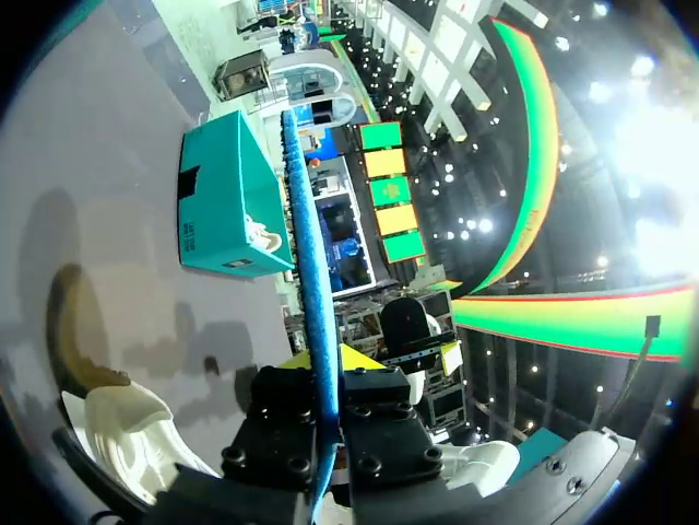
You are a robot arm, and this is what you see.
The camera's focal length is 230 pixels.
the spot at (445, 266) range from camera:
7.18 meters
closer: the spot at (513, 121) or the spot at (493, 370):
the spot at (513, 121)
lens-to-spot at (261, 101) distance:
4.37 meters
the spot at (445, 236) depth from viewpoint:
7.01 meters
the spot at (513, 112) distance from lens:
3.20 meters
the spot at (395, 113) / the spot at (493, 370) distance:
9.34 meters
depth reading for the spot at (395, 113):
7.26 meters
